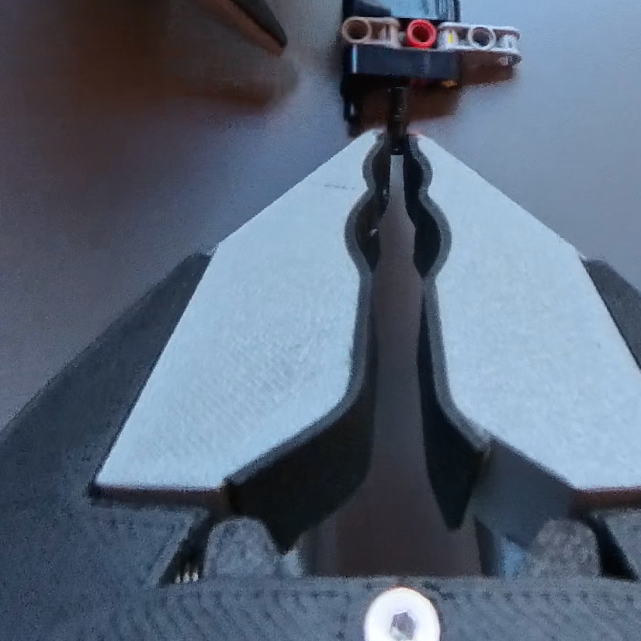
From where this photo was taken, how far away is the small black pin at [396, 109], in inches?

5.8 in

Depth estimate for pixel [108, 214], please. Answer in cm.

16.8 cm

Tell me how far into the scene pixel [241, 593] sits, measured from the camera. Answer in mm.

59 mm

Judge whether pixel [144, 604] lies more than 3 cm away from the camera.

yep

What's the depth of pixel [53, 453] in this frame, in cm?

7.6 cm

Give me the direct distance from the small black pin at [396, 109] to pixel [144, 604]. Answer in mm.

121 mm

